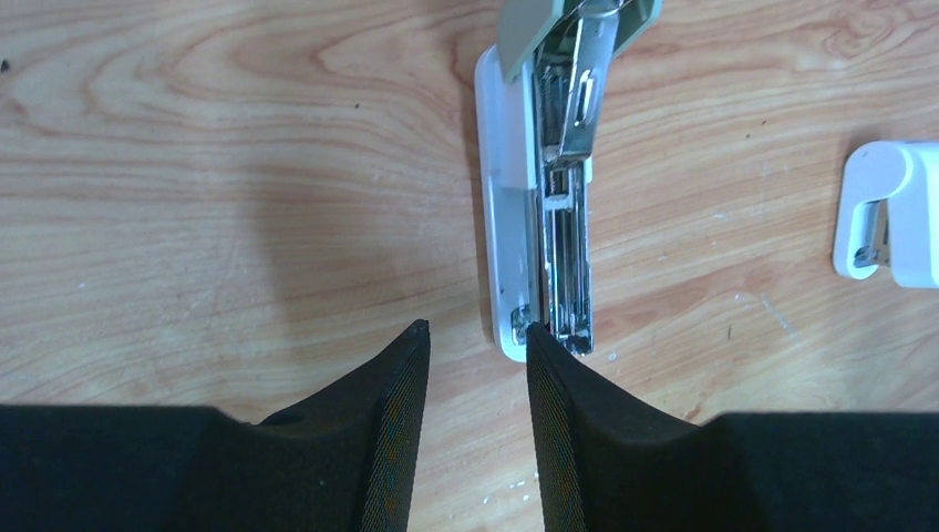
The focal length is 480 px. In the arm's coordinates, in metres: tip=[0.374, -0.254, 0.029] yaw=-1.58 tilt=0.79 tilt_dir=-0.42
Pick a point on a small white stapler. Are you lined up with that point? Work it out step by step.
Small white stapler: at (888, 216)
Going straight down, the gripper lands at: (456, 316)
Offset right in the picture ≈ 0.196 m
Offset up in the picture ≈ 0.035 m
Picture right, in the arm's axes = (cos(yaw), sin(yaw)) = (cos(-1.58), sin(-1.58)) = (-0.009, -1.000)
Picture up, in the arm's axes = (-sin(yaw), cos(yaw)) = (1.000, -0.009)
Move = offset right × picture right + offset up × picture up = 0.196 × (-0.009, -1.000) + 0.035 × (1.000, -0.009) = (0.033, -0.196) m
New position = tip + move = (0.374, -0.254) + (0.033, -0.196) = (0.407, -0.450) m
Length of the move = √(0.033² + (-0.196)²) = 0.199 m
Lined up (within 0.02 m)? 0.199 ≥ 0.02, so no
